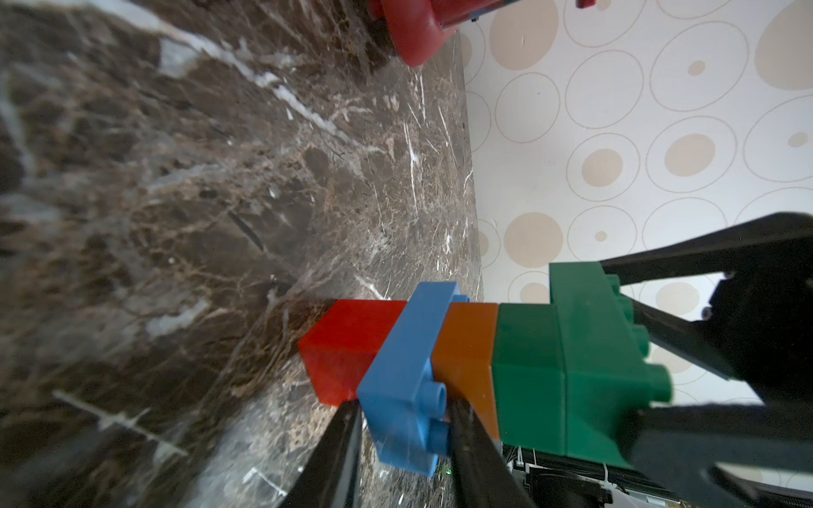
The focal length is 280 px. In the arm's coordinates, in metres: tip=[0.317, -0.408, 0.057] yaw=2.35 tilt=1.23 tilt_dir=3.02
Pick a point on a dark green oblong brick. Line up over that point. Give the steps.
Dark green oblong brick: at (598, 351)
Going straight down, the gripper lands at: (402, 414)
Offset right in the image ≈ 0.007 m
Offset up in the image ≈ 0.021 m
Image right, in the arm's axes = (cos(yaw), sin(yaw)) = (cos(2.35), sin(2.35)) = (-0.703, 0.711)
Image up, in the arm's axes = (-sin(yaw), cos(yaw)) = (-0.711, -0.703)
Move = offset right × image right + offset up × image up = 0.007 × (-0.703, 0.711) + 0.021 × (-0.711, -0.703) = (-0.020, -0.010) m
Target = tip + move = (0.317, -0.408) + (-0.020, -0.010) = (0.297, -0.418) m
Distance to move = √((-0.020)² + (-0.010)²) = 0.022 m
Lined up before moving (within 0.02 m)? 0.022 ≥ 0.02, so no
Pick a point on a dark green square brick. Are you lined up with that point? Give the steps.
Dark green square brick: at (528, 374)
Going straight down, the gripper lands at: (402, 414)
Offset right in the image ≈ 0.000 m
Offset up in the image ≈ 0.016 m
Image right, in the arm's axes = (cos(yaw), sin(yaw)) = (cos(2.35), sin(2.35)) = (-0.703, 0.711)
Image up, in the arm's axes = (-sin(yaw), cos(yaw)) = (-0.711, -0.703)
Move = offset right × image right + offset up × image up = 0.000 × (-0.703, 0.711) + 0.016 × (-0.711, -0.703) = (-0.011, -0.011) m
Target = tip + move = (0.317, -0.408) + (-0.011, -0.011) = (0.306, -0.419) m
Distance to move = √((-0.011)² + (-0.011)²) = 0.016 m
Lined up (within 0.02 m)? 0.016 < 0.02, so yes
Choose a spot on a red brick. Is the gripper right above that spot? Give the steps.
Red brick: at (347, 347)
Going straight down, the gripper lands at: (402, 414)
Offset right in the image ≈ 0.002 m
Offset up in the image ≈ 0.019 m
Image right, in the arm's axes = (cos(yaw), sin(yaw)) = (cos(2.35), sin(2.35)) = (-0.703, 0.711)
Image up, in the arm's axes = (-sin(yaw), cos(yaw)) = (-0.711, -0.703)
Move = offset right × image right + offset up × image up = 0.002 × (-0.703, 0.711) + 0.019 × (-0.711, -0.703) = (-0.015, -0.012) m
Target = tip + move = (0.317, -0.408) + (-0.015, -0.012) = (0.302, -0.420) m
Distance to move = √((-0.015)² + (-0.012)²) = 0.019 m
Lined up (within 0.02 m)? 0.019 < 0.02, so yes
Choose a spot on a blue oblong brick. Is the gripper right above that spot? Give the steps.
Blue oblong brick: at (405, 374)
Going straight down, the gripper lands at: (402, 414)
Offset right in the image ≈ -0.009 m
Offset up in the image ≈ 0.014 m
Image right, in the arm's axes = (cos(yaw), sin(yaw)) = (cos(2.35), sin(2.35)) = (-0.703, 0.711)
Image up, in the arm's axes = (-sin(yaw), cos(yaw)) = (-0.711, -0.703)
Move = offset right × image right + offset up × image up = -0.009 × (-0.703, 0.711) + 0.014 × (-0.711, -0.703) = (-0.004, -0.016) m
Target = tip + move = (0.317, -0.408) + (-0.004, -0.016) = (0.313, -0.424) m
Distance to move = √((-0.004)² + (-0.016)²) = 0.016 m
Lined up (within 0.02 m)? 0.016 < 0.02, so yes
